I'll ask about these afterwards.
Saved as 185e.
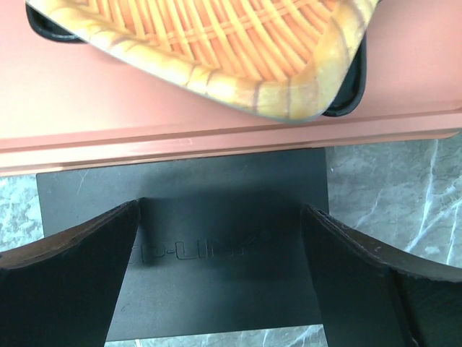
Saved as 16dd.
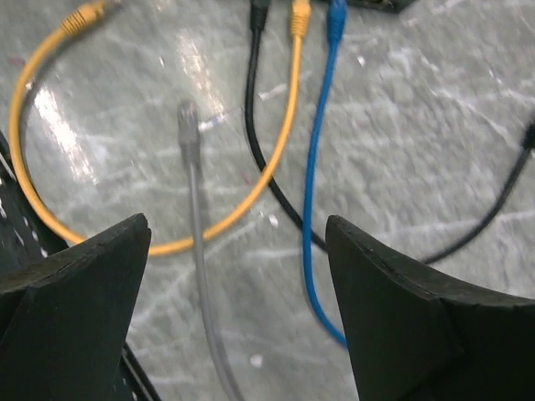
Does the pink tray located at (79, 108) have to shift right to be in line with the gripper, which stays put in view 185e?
Yes.
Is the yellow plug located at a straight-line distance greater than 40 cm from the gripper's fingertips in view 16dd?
No.
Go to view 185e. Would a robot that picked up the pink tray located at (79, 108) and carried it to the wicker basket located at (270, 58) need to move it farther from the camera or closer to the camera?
closer
